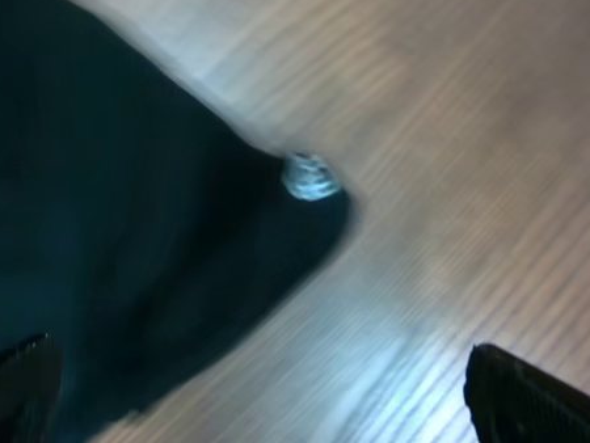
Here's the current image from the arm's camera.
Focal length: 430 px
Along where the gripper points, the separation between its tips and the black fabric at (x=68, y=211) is 9.3 cm.
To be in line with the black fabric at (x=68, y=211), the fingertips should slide 8.4 cm left.
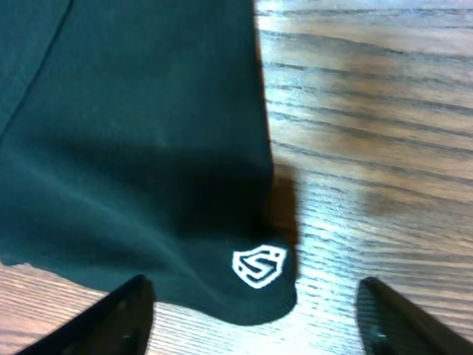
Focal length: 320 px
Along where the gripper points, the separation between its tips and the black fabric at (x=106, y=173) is 4.0 cm.
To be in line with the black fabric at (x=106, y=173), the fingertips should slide 5.7 cm left.
